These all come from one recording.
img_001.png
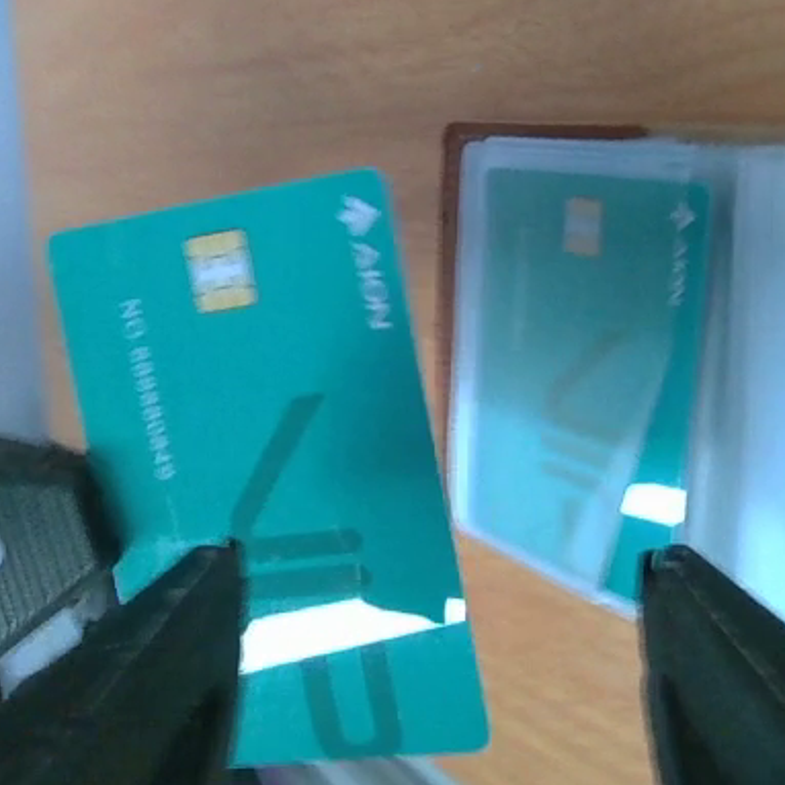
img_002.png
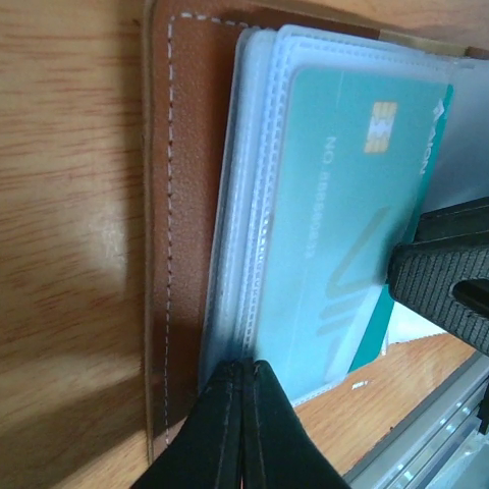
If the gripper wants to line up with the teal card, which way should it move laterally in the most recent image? right
